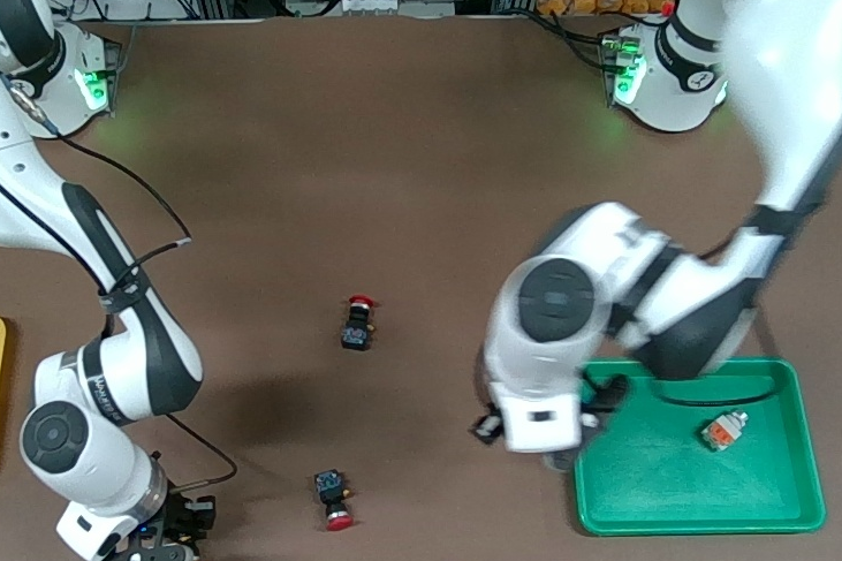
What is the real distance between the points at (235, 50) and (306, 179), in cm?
30.5
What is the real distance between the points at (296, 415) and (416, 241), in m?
0.339
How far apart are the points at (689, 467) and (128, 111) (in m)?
1.071
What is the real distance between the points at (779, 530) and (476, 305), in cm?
52.1
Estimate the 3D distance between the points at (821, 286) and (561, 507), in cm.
55.4
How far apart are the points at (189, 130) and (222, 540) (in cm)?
69.5
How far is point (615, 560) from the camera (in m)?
1.024
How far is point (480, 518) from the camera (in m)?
1.048
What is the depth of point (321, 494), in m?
1.048
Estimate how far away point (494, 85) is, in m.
1.304
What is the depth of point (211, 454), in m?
1.087
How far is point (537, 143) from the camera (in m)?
1.265
